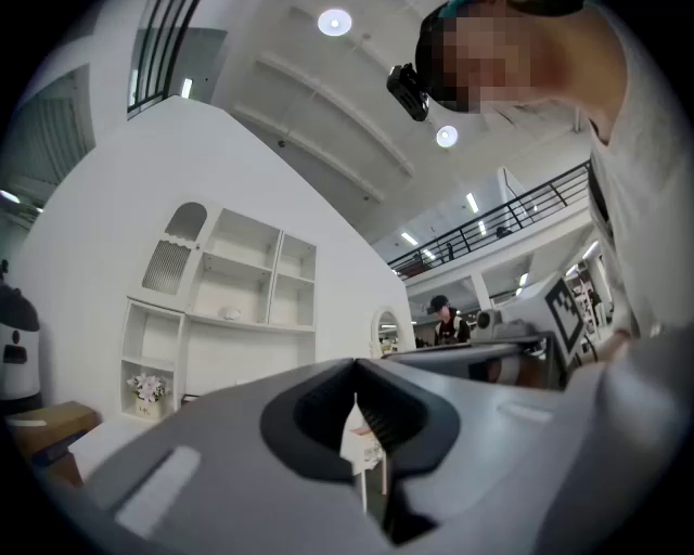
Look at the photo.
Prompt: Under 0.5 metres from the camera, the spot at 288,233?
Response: no

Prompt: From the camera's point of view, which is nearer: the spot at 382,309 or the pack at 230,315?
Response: the pack at 230,315

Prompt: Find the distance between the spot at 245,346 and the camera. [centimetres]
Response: about 85.6 centimetres

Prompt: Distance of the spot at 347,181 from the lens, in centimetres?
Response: about 416.7 centimetres

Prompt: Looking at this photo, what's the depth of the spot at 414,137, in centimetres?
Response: about 276.9 centimetres

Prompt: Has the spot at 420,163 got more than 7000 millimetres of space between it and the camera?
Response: no

